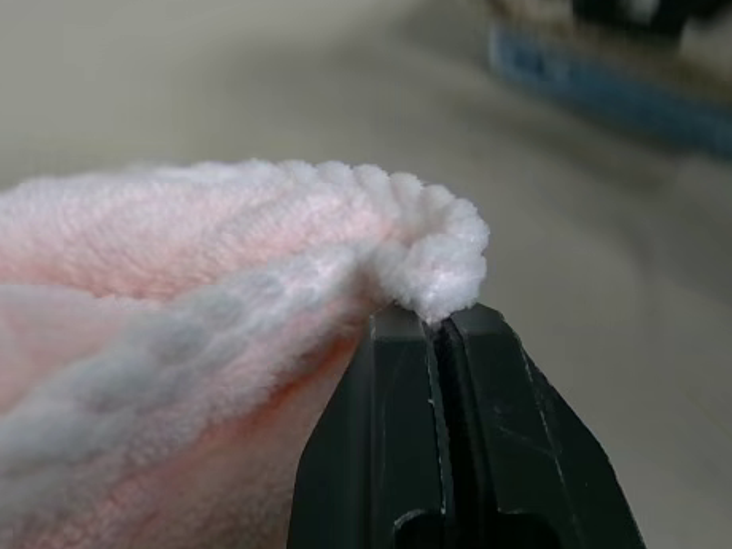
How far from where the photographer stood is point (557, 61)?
0.960ft

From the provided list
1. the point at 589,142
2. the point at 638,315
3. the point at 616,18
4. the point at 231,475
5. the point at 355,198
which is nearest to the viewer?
the point at 231,475

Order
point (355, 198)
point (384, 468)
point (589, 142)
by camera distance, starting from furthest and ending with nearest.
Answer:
1. point (589, 142)
2. point (355, 198)
3. point (384, 468)

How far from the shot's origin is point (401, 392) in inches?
2.71

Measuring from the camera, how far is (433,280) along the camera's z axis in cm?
8.7

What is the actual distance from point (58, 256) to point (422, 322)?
2.39 inches

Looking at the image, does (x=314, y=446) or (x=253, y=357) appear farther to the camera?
(x=253, y=357)

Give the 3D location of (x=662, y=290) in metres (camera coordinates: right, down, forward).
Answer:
(0.109, 0.006, 0.230)

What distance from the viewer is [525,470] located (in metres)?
0.062

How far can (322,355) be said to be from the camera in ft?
0.308

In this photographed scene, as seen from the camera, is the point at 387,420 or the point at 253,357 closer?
the point at 387,420

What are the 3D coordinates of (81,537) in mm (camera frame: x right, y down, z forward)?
(-36, 33, 79)

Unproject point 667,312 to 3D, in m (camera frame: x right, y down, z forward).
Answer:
(0.107, 0.014, 0.223)

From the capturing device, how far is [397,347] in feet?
0.245

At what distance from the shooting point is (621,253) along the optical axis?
0.786 ft

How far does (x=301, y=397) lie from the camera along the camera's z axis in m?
0.092

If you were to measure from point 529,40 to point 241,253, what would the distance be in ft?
0.776

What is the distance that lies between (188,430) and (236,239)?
33 millimetres

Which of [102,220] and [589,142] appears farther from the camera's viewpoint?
[589,142]

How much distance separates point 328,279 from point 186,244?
0.088 ft

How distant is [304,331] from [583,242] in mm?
173

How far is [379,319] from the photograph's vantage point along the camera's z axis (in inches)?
3.24

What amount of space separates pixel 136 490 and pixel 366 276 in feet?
0.141
